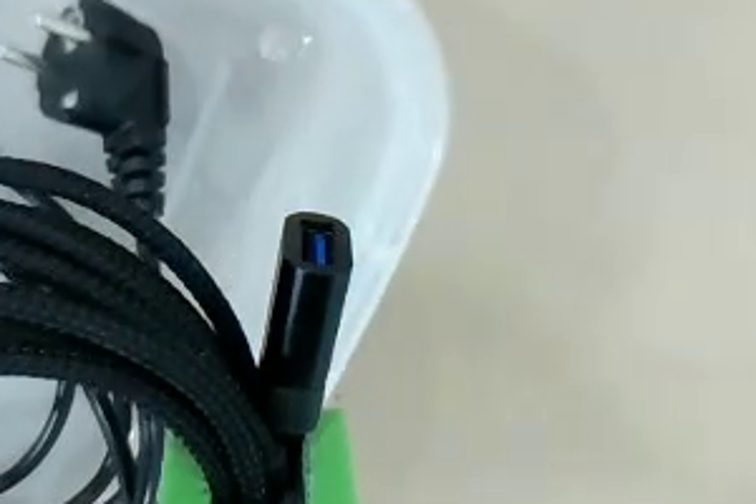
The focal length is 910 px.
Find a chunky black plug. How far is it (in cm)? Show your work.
Location: (99, 69)
Endpoints: (82, 127), (163, 51)
Size in pixels = sqrt((163 - 82)**2 + (127 - 51)**2) = 111 px
Real size ~ 3.1 cm
Depth = focal length * real size / size in pixels = 910 * 3.1 / 111 = 25.4 cm
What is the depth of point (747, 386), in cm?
32.2
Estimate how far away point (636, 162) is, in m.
0.294
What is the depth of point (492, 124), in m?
0.292
